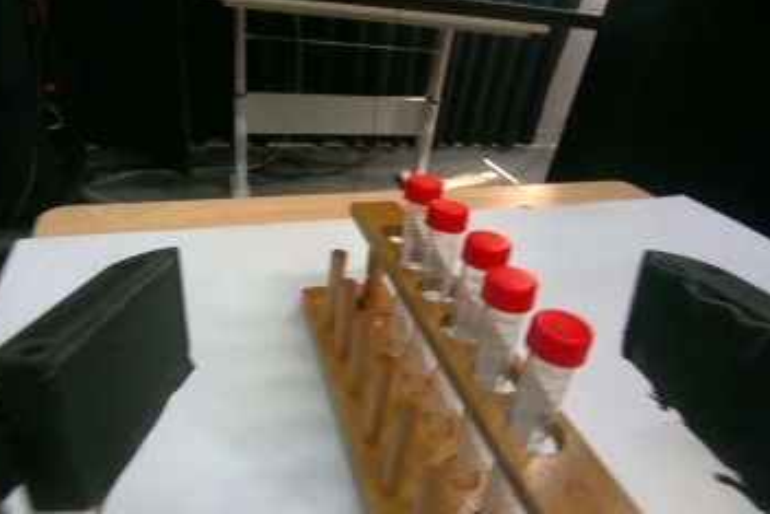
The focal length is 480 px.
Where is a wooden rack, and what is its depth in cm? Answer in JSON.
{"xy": [401, 418], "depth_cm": 20.7}
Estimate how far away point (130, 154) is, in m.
1.81
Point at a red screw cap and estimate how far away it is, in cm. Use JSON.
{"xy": [488, 246], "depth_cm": 20.5}
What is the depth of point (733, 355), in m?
0.07
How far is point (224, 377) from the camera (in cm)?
29.4
